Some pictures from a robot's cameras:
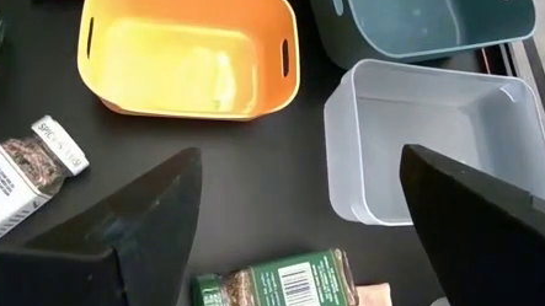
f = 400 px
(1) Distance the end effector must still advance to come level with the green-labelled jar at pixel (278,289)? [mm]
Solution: 105 millimetres
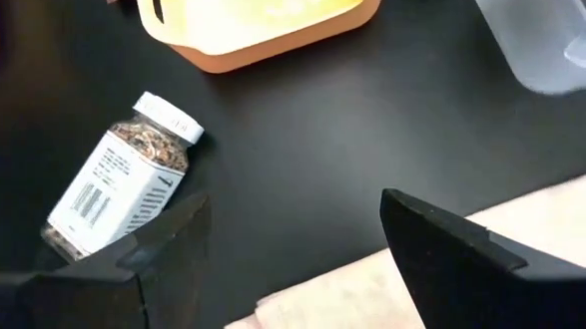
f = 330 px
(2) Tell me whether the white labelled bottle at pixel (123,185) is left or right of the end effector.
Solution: left
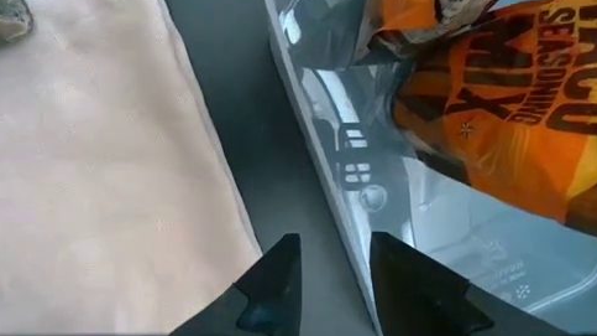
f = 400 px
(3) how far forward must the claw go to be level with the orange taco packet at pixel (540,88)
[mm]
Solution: 9 millimetres
